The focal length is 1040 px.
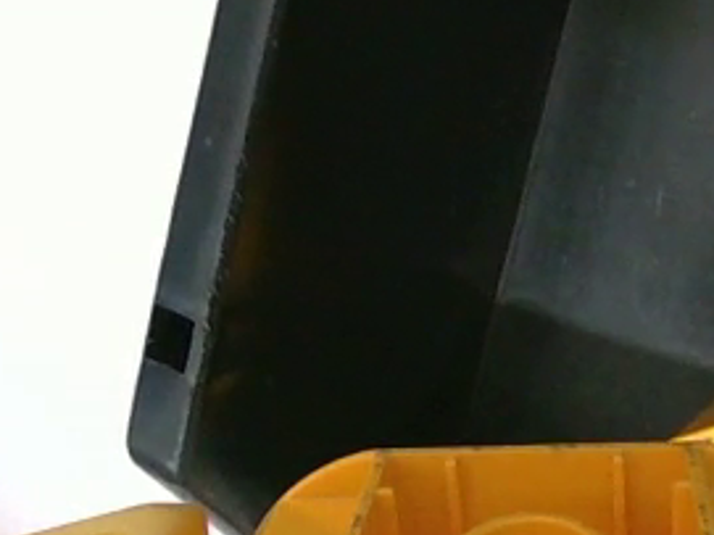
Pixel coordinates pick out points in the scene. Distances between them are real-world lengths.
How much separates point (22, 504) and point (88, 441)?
0.029 metres

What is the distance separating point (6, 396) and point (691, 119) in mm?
182

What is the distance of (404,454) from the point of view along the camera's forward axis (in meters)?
0.097

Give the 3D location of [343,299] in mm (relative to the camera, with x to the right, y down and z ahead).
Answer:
(-1, 4, 148)

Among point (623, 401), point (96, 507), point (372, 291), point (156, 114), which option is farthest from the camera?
point (96, 507)

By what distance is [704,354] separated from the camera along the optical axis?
0.555ft

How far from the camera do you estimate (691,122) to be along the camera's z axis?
0.543 feet

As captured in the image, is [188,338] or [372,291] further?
[372,291]

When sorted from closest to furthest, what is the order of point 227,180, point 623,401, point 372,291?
point 227,180 < point 372,291 < point 623,401

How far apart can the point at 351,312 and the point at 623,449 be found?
6.3cm

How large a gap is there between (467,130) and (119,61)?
0.352 ft

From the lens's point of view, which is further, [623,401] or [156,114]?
[156,114]

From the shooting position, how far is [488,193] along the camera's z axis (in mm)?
173

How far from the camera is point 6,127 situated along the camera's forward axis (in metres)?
0.261

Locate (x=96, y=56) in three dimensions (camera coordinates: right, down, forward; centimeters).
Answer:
(-5.8, -4.8, 24.2)

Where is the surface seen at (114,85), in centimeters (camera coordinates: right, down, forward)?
(-5.3, -4.1, 24.0)

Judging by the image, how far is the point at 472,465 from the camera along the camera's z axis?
0.313 feet

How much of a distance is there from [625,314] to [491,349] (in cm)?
2.7

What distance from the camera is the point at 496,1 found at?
0.505ft

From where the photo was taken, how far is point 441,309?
0.172 m

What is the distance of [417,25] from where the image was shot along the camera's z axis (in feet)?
0.458

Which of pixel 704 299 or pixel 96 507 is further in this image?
pixel 96 507

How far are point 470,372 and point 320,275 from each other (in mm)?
58
